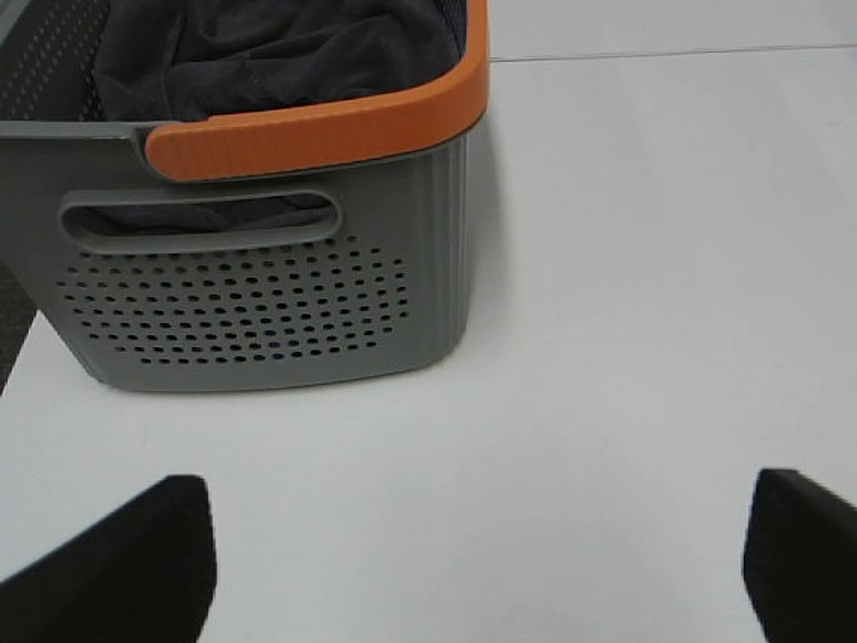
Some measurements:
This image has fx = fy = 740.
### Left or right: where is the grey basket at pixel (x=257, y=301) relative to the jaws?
Confirmed: left.

